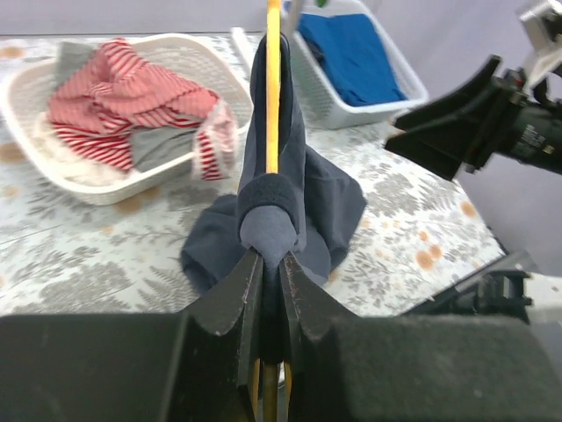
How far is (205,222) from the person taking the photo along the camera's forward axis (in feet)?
1.65

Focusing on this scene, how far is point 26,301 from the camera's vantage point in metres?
0.43

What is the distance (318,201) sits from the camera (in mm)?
483

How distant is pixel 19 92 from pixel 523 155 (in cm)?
62.9

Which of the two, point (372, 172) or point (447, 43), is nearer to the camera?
point (372, 172)

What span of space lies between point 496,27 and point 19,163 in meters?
0.94

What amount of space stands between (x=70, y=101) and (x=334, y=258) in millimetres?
473

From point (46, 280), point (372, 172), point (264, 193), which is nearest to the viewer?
point (264, 193)

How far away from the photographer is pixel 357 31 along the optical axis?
808mm

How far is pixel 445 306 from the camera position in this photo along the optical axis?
2.117 ft

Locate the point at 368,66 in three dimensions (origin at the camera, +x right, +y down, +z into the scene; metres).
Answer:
(0.216, -0.338, 0.783)

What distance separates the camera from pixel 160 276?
50.4 cm

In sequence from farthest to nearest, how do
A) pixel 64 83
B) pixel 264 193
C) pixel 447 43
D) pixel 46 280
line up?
pixel 447 43 → pixel 64 83 → pixel 46 280 → pixel 264 193

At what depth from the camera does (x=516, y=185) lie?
30.13 inches

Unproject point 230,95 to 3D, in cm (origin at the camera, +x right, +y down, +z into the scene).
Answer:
(-8.1, -22.0, 63.9)

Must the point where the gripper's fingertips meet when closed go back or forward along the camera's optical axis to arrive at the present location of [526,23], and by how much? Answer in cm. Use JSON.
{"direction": "forward", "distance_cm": 13.6}

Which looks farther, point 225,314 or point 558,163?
point 558,163

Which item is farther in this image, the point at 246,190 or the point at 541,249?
the point at 541,249

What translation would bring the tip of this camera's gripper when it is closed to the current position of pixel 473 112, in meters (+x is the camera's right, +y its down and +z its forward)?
(0.186, -0.111, 0.165)

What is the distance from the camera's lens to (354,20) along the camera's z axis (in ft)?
2.67

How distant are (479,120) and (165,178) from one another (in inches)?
17.12

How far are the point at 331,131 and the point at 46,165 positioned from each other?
544 mm

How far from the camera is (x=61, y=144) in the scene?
51.5 cm

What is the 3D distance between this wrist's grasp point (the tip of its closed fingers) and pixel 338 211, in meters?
0.40

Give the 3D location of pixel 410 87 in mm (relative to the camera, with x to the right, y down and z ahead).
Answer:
(315, -292, 789)

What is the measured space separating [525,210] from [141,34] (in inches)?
36.45

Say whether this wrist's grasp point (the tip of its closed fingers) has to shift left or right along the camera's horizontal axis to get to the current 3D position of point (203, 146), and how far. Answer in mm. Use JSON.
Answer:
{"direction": "left", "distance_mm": 103}
